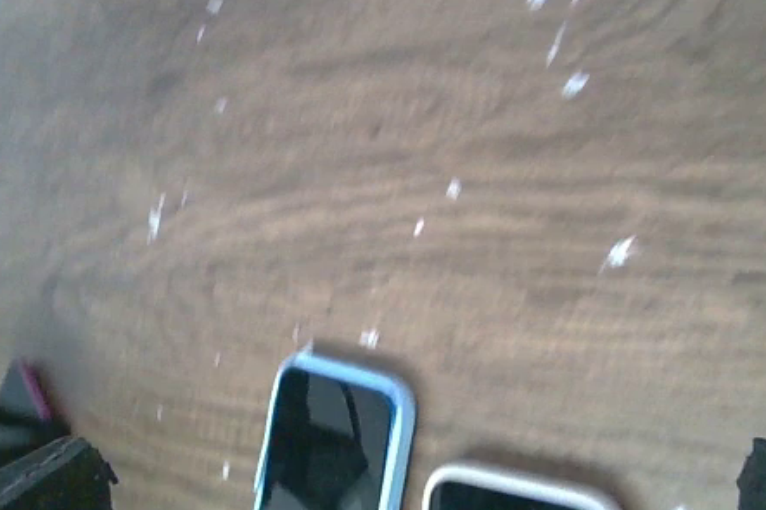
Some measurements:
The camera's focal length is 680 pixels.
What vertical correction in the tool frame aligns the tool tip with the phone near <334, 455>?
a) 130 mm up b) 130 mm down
b)

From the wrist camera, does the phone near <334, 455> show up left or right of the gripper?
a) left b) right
a)

